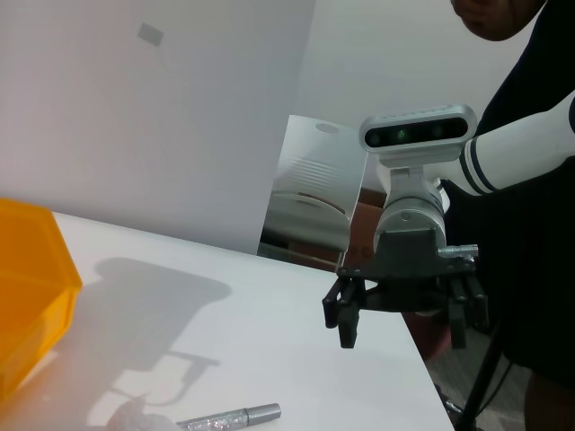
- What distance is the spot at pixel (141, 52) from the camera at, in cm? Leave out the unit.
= 69.9
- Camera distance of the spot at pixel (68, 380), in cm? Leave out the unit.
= 43.4
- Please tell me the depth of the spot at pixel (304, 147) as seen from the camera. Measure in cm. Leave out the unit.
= 186.1
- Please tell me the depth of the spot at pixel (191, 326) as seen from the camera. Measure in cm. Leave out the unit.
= 54.9
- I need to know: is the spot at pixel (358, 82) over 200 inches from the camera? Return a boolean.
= false
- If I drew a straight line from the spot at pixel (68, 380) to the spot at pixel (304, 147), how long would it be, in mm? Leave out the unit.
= 1493
